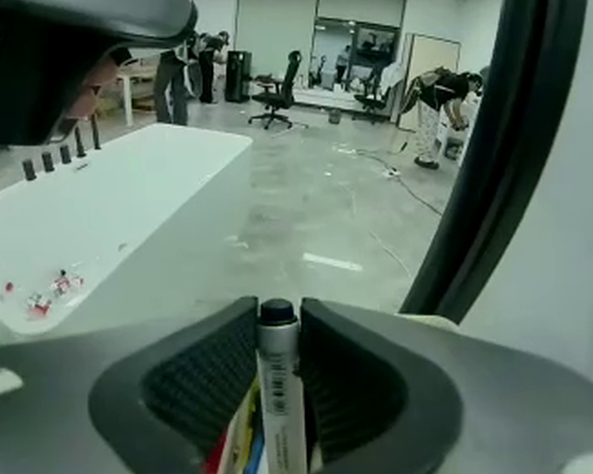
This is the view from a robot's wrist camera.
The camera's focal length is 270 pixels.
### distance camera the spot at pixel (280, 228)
About 191.0 cm.

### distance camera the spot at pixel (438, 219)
About 221.3 cm.

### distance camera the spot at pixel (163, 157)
About 128.5 cm.

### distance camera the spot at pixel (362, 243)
About 188.1 cm.

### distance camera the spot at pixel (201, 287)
About 135.5 cm.

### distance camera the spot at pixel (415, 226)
About 210.5 cm.

